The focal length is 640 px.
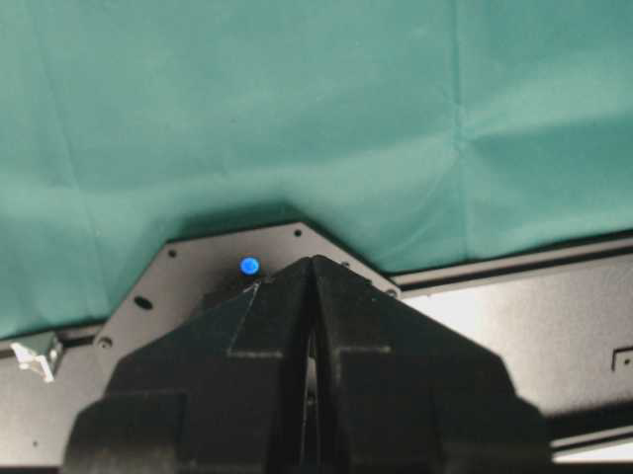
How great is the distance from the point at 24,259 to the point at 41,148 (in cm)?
6.8

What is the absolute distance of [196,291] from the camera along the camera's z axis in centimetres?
38.3

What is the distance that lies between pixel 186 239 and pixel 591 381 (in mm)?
315

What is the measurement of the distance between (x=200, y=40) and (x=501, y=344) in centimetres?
28.2

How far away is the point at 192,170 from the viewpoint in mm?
367

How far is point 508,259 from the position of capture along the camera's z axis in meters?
0.419

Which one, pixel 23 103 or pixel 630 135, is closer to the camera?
pixel 23 103

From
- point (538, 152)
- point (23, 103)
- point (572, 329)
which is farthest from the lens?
point (572, 329)

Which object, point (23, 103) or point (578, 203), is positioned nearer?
point (23, 103)

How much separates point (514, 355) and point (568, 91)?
0.184 metres

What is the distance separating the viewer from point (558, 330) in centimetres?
45.0

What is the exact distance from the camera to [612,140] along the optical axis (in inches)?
15.64

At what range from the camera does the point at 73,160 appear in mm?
356

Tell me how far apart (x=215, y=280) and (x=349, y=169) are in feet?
0.340

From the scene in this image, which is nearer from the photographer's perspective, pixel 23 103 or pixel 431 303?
pixel 23 103

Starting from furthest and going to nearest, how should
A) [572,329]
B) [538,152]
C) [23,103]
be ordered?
[572,329] → [538,152] → [23,103]

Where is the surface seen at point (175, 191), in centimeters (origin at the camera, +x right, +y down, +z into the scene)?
(-7.9, -3.2, 37.1)

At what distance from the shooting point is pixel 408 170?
38.6cm

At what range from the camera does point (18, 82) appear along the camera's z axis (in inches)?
13.21

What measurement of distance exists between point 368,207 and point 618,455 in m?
0.301

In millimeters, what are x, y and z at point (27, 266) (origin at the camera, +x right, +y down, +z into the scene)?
(-167, 12, 376)

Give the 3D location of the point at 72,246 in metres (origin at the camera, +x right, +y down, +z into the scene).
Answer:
(-0.140, 0.000, 0.375)

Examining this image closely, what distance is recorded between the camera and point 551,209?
0.411 meters
